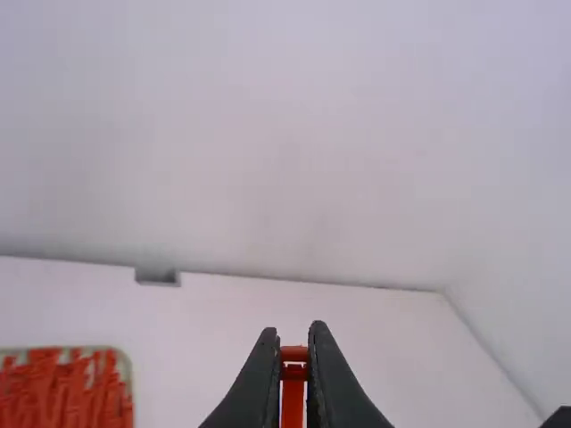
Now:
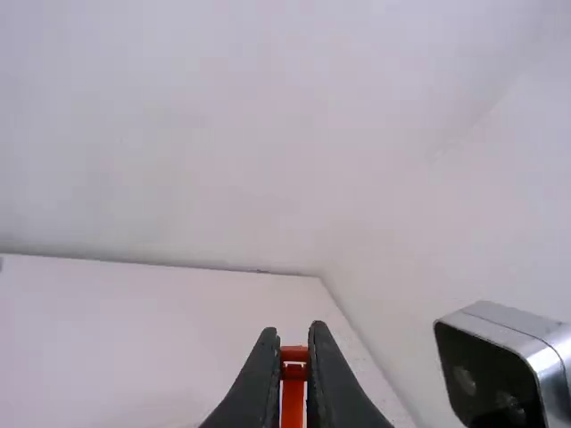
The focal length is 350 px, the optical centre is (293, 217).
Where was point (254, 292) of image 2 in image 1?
[374, 306]
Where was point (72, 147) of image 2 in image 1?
[225, 181]
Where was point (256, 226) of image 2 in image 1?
[374, 241]
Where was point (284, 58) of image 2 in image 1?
[401, 80]
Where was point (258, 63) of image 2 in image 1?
[377, 89]
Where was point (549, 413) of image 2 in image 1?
out of view
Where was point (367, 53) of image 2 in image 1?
[485, 61]
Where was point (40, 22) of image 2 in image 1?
[210, 86]
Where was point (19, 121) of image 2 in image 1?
[190, 164]
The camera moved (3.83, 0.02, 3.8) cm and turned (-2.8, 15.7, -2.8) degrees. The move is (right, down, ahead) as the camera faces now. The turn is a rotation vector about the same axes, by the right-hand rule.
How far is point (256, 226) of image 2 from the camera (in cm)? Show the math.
Same point in image 1: (374, 241)
Lens distortion: small
Corrected for the turn = (374, 241) rotated by (2.8, -15.7, 2.8) degrees = (276, 225)
Shift in x = 276 - 256 = 20 px
Pixels from centre = 276 - 293 = -17 px
Depth = (focal length * move right - pixels from centre * move ahead) / shift = (350 * 3.83 - (-17) * 3.8) / 20 = (1340.5 - (-64.6)) / 20 = 1405.1 / 20 = 70.3 cm
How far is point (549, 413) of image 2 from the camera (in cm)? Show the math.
Same point in image 1: out of view, so can't triangulate
Depth ≈ 9.7 cm
